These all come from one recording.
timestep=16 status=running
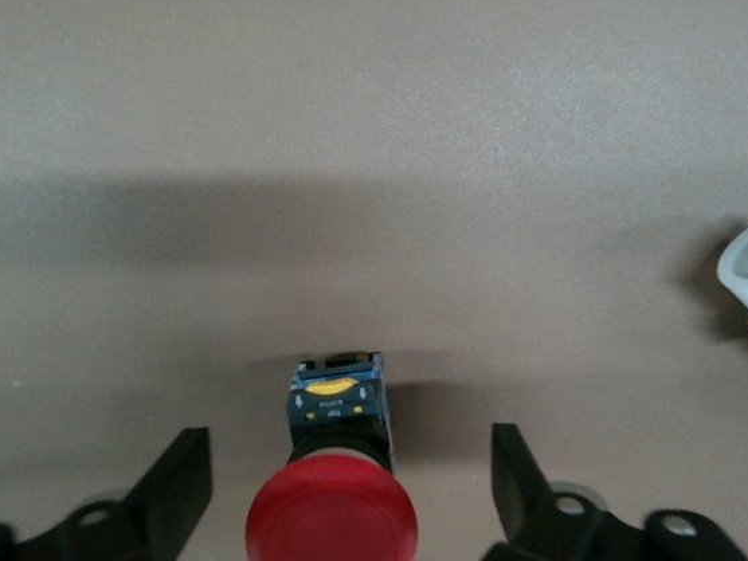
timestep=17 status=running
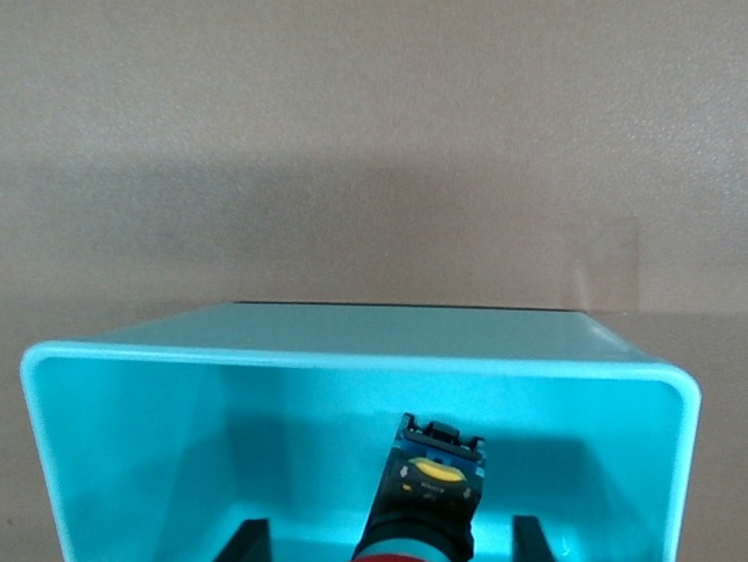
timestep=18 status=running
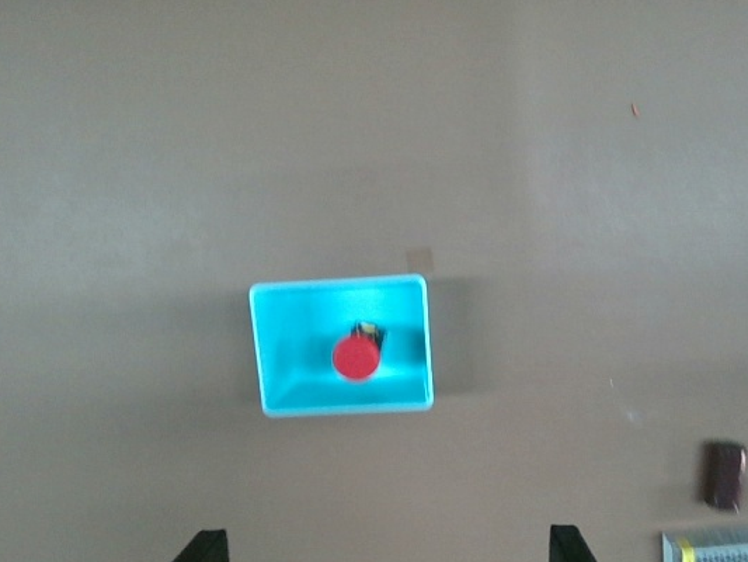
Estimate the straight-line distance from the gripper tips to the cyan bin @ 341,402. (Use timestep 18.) Distance from the claw tips to the cyan bin @ 341,402 is estimated at 31.1 centimeters.
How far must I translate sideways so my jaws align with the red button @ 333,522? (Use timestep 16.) To be in line with the red button @ 333,522, the fingertips should slide 0.1 centimeters to the left.
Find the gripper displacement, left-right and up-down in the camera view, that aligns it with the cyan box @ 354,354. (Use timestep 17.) Getting the TCP in line with the cyan box @ 354,354 takes 0.5 centimeters to the left and 6.2 centimeters up.
